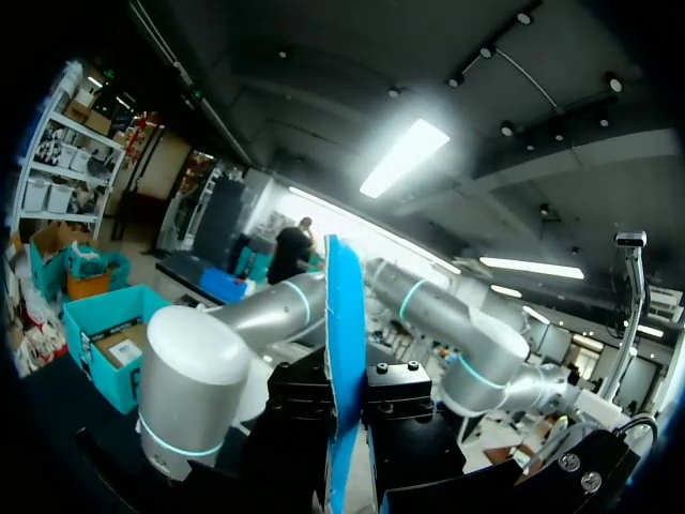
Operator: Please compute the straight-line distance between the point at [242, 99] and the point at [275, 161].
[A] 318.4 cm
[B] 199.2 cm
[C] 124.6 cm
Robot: [B]
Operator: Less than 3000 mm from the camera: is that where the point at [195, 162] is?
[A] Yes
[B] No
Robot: [B]
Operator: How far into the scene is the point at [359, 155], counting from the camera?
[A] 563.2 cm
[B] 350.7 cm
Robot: [B]
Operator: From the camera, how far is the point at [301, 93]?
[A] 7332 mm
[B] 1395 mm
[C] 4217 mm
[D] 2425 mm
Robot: [D]
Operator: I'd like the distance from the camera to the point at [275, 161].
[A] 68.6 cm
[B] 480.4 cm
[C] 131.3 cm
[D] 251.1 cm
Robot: [B]
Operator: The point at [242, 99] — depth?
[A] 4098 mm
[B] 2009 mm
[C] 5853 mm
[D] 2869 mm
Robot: [D]
